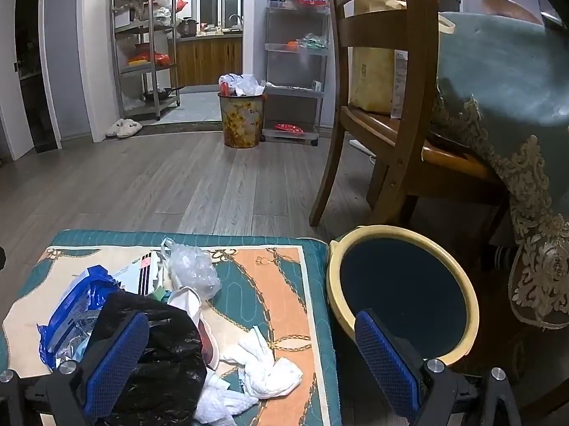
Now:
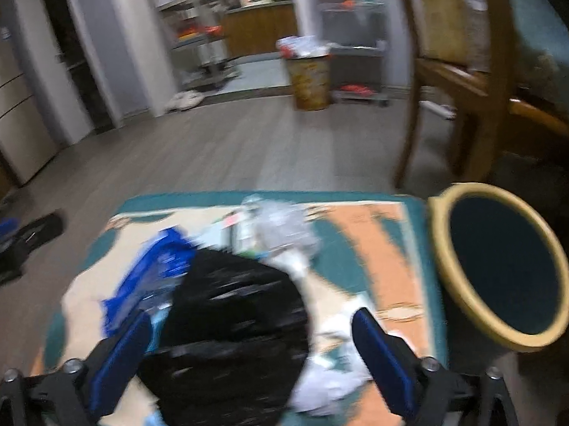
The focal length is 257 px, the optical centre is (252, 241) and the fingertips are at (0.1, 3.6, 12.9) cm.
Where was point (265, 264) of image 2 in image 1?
[168, 303]
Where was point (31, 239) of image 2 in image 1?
out of view
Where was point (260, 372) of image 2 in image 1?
[164, 389]
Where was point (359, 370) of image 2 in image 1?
[252, 391]
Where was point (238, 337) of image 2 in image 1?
[144, 360]
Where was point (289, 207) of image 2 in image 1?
[197, 251]
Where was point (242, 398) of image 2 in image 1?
[152, 410]
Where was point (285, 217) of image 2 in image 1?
[192, 260]
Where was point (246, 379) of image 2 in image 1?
[153, 393]
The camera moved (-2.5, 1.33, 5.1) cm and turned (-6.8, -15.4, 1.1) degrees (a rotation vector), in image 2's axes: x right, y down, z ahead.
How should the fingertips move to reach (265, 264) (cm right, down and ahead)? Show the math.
Match in image 1: (168, 303)
Lens distortion: too large to triangulate
Depth ≈ 15.9 cm
Right of the camera = (x - centre x) * depth / focal length = (265 - 252) * 15.9 / 257 = 0.8 cm
Down from the camera = (y - centre y) * depth / focal length = (264 - 241) * 15.9 / 257 = 1.4 cm
From the fingertips = (right, down, depth) - fingertips = (0.8, 1.4, 15.9) - (0.1, 3.6, 12.9) = (0.7, -2.2, 3.0) cm
Between the fingers? no
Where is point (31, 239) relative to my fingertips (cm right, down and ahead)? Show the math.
Match in image 1: out of view, so can't triangulate
Depth ≈ 11.5 cm
Right of the camera ≈ -13.7 cm
Down from the camera ≈ -0.1 cm
From the fingertips = (right, down, depth) - fingertips = (-13.7, -0.1, 11.5) - (0.1, 3.6, 12.9) = (-13.8, -3.7, -1.4) cm
Between the fingers? no
